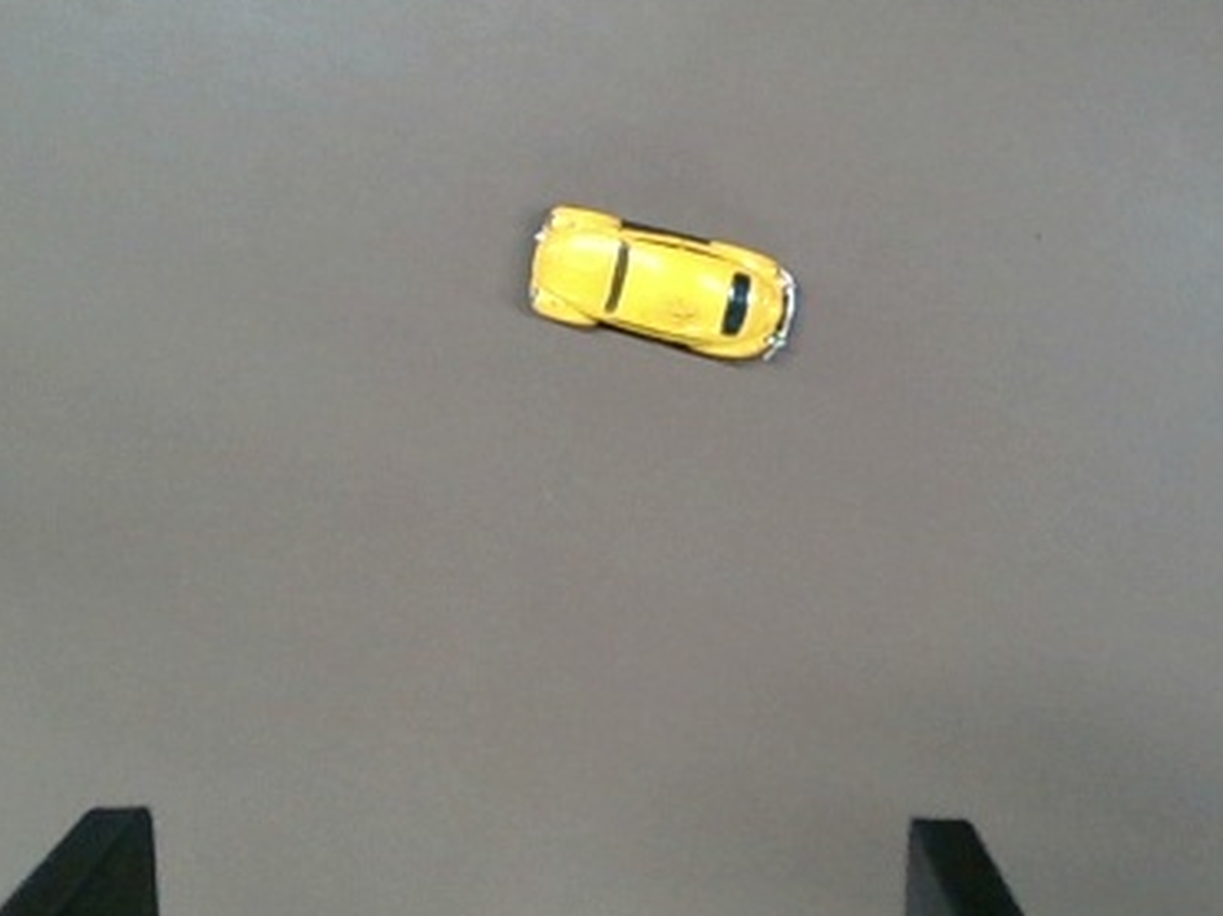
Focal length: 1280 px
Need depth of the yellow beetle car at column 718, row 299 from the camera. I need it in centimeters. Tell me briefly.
The camera is separated from the yellow beetle car at column 718, row 299 by 51.2 cm.
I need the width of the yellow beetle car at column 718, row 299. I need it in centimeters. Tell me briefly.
For the yellow beetle car at column 718, row 299, the width is 4.1 cm.
